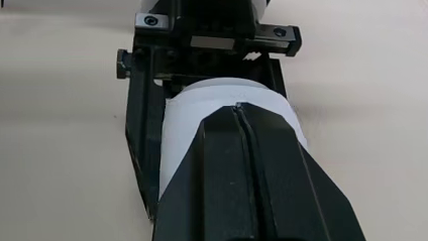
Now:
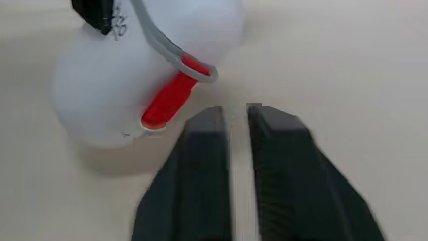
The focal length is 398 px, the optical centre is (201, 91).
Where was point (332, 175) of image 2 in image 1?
on the gripper
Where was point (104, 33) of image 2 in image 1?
moved
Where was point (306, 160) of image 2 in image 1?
on the gripper
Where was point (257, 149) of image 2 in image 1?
on the gripper
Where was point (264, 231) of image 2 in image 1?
on the gripper
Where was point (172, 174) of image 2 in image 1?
on the gripper
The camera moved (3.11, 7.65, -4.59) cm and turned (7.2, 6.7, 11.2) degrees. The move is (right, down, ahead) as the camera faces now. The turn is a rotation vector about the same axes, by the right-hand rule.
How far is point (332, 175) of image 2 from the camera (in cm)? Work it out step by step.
Match in image 1: it moves with the camera, so can't triangulate
Depth by eye ≈ 7.0 cm
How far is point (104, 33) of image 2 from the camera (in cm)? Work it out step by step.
Match in image 1: it moved, so can't triangulate
Depth by eye ≈ 17.7 cm
